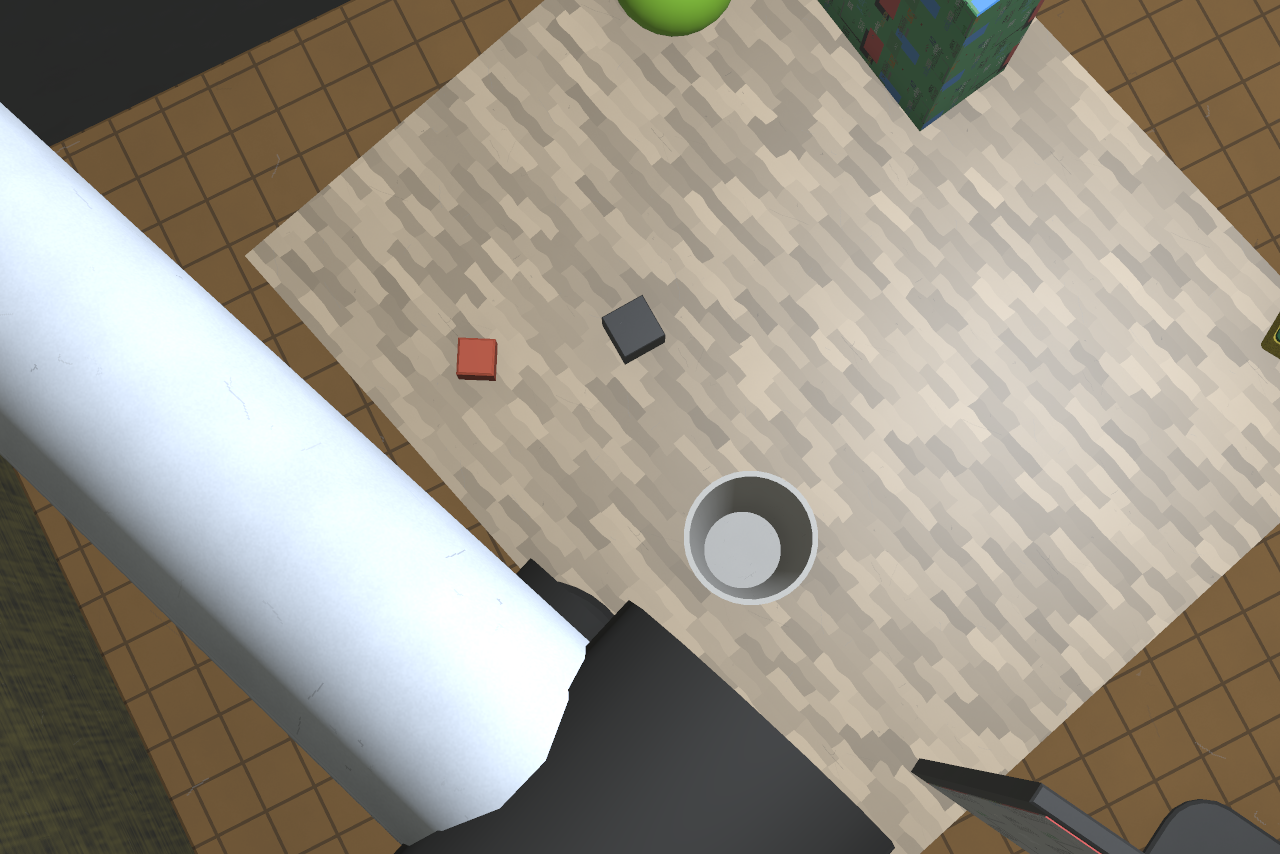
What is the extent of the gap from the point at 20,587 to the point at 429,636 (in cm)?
102.2

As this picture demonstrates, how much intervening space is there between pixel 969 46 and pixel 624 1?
213 mm

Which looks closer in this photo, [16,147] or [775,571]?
[16,147]

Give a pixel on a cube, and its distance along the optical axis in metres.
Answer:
(633, 329), 1.164 metres

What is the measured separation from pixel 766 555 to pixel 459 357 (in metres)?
0.204

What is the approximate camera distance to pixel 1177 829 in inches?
45.14

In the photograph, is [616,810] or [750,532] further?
[750,532]

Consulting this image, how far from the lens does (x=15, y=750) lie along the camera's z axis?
1.233 meters

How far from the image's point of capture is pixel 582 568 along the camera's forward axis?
46.17 inches

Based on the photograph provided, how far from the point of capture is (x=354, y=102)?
1210 mm

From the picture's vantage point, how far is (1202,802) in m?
1.149

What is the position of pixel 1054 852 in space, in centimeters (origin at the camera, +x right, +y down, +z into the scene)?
(17.5, 18.0, 88.2)

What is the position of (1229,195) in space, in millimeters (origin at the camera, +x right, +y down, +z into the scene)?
(339, -133, 1203)

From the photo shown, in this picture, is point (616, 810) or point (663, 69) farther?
point (663, 69)

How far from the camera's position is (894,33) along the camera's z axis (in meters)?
1.130

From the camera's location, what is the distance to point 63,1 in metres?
1.678

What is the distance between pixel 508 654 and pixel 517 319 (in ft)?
2.375

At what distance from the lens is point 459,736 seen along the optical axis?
1.539 ft
